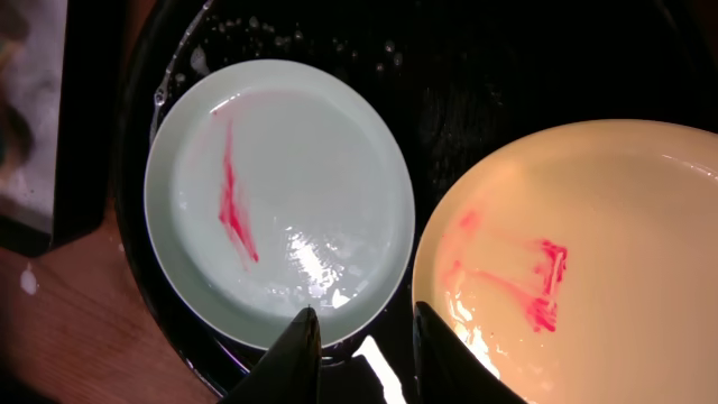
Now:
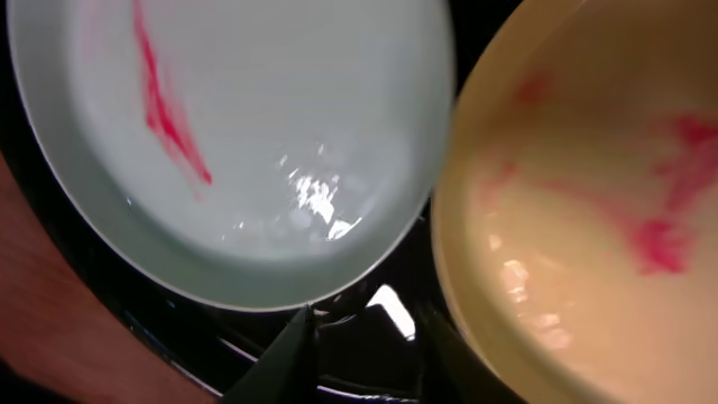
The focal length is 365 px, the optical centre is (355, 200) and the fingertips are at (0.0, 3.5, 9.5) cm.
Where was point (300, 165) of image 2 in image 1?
[319, 256]
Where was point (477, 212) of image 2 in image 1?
[438, 291]
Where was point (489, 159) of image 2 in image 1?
[446, 259]
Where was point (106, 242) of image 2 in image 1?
[178, 295]
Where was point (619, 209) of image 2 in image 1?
[518, 292]
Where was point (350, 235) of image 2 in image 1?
[348, 304]
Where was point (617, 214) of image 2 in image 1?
[518, 295]
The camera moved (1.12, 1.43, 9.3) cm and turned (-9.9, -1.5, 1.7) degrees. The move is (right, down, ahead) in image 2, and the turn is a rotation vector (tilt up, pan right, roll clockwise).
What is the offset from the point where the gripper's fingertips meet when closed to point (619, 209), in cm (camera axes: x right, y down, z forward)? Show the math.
Same point in image 1: (518, 292)
Lens distortion: small
Corrected for the turn = (518, 292) rotated by (9.9, 1.5, -1.7) degrees = (527, 223)
Disparity in x = 527 - 619 = -92 px
Pixels from centre = 527 - 355 = 172 px
Depth = (focal length * move right - pixels from centre * move ahead) / disparity = (365 * 1.12 - 172 * 9.3) / (-92) = (408.8 - 1599.6) / (-92) = -1190.8 / (-92) = 12.9 cm
Right of the camera = (x - centre x) * depth / focal length = (619 - 355) * 12.9 / 365 = 9.3 cm
Down from the camera = (y - centre y) * depth / focal length = (209 - 200) * 12.9 / 365 = 0.3 cm
Offset = (right, down, depth) - fingertips = (9.3, 0.3, 12.9) - (0.0, 3.5, 9.5) = (9.3, -3.2, 3.4) cm
Is that point where the fingertips would close? no
